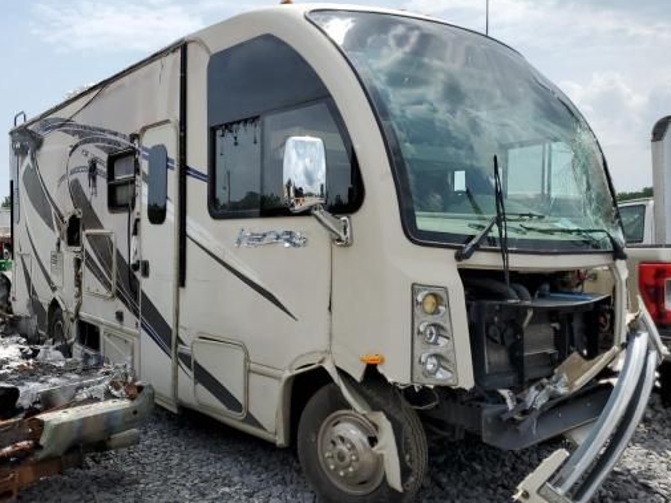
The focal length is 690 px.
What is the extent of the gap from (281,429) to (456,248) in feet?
5.14

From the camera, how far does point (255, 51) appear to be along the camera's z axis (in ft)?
14.2

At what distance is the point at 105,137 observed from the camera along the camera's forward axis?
242 inches

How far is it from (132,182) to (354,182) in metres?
2.72

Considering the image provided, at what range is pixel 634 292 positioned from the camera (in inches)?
191

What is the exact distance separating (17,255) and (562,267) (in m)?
7.31

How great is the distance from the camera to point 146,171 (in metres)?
5.39

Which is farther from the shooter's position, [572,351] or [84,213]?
[84,213]

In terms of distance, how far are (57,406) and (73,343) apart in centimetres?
258

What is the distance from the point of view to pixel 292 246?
13.2ft

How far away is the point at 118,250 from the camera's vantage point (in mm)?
5885

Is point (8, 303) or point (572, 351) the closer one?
point (572, 351)

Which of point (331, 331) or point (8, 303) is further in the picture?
point (8, 303)

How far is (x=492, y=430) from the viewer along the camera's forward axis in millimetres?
3562

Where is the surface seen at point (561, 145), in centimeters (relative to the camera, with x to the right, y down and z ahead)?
(147, -69, 446)

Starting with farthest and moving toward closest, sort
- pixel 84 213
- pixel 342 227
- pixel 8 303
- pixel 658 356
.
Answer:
pixel 8 303 > pixel 84 213 > pixel 658 356 > pixel 342 227

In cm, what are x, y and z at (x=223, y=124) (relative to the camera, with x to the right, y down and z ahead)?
(-75, -85, 458)

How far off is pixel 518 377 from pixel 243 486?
186 centimetres

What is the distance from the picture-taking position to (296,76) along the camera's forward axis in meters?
4.01

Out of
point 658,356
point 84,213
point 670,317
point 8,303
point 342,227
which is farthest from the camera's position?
point 8,303

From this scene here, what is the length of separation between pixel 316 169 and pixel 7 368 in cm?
272

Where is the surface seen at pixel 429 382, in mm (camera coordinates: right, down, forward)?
(466, 649, 3409)

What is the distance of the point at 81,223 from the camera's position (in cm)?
665
